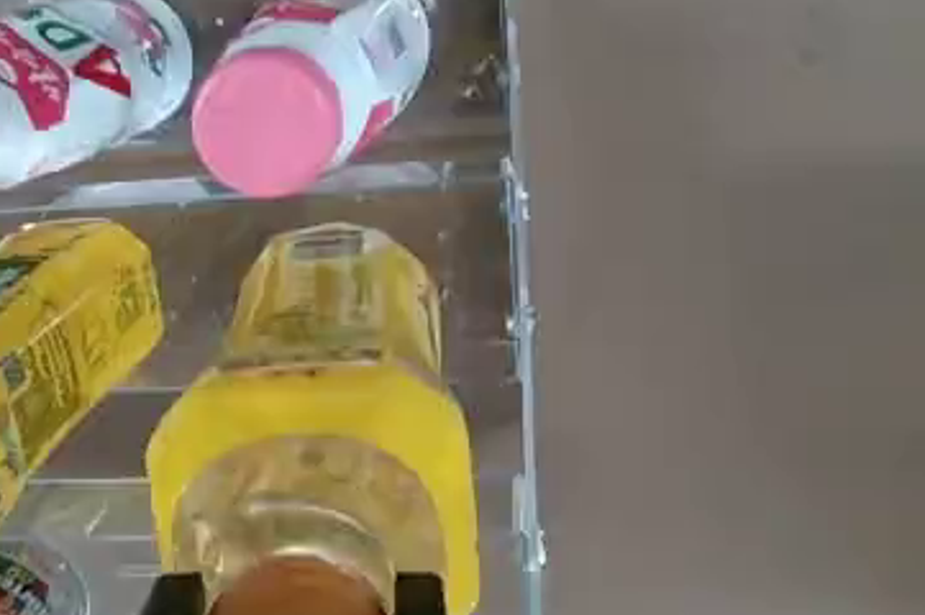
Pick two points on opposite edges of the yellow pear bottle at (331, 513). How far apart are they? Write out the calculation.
Actual size ≈ 5.8 cm
Edges: (159, 543), (472, 490)
Size in pixels = √((472 − 159)² + (543 − 490)²) = 317 px
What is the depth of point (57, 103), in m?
0.330
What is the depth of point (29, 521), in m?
0.329
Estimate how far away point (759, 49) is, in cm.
42.8
